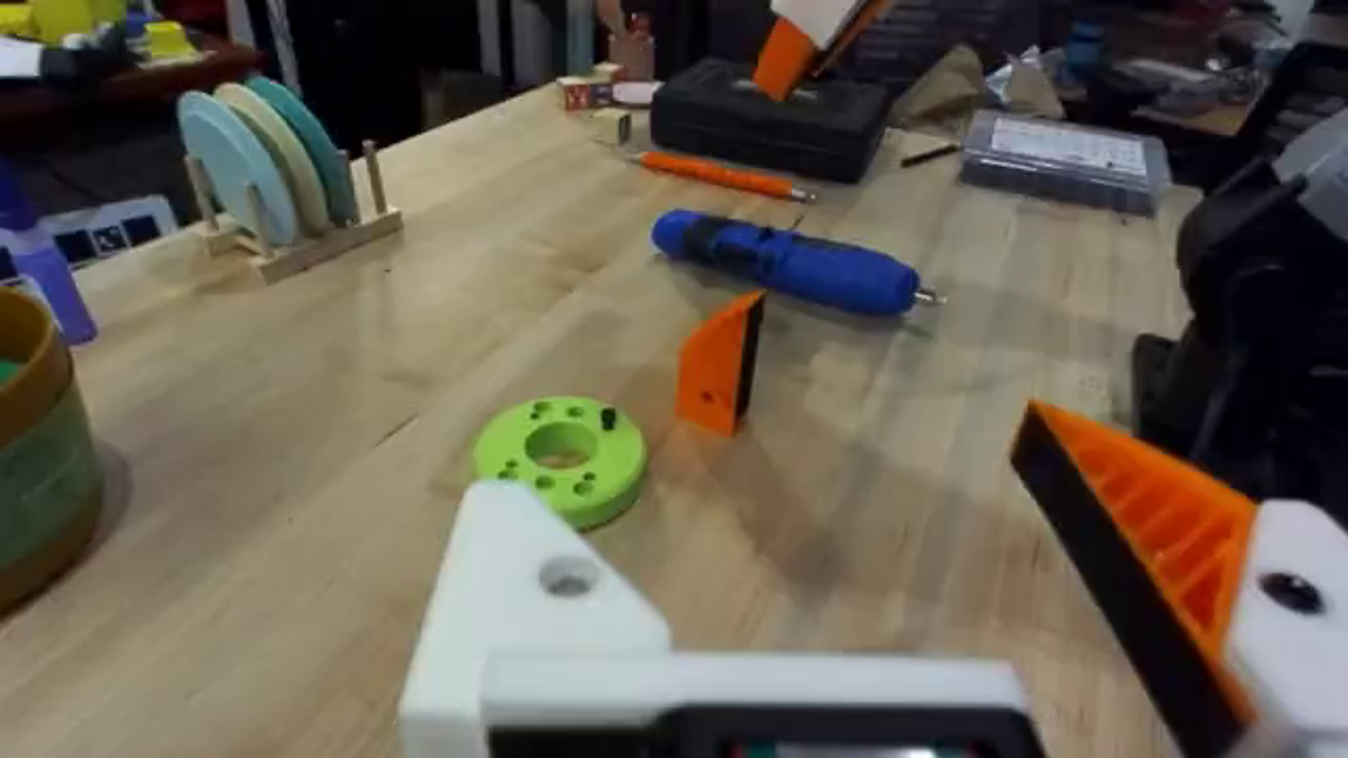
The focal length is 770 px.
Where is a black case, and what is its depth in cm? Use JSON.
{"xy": [811, 135], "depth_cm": 76.6}
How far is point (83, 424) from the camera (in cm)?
34.4
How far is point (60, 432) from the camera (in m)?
0.324
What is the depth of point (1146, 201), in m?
0.747
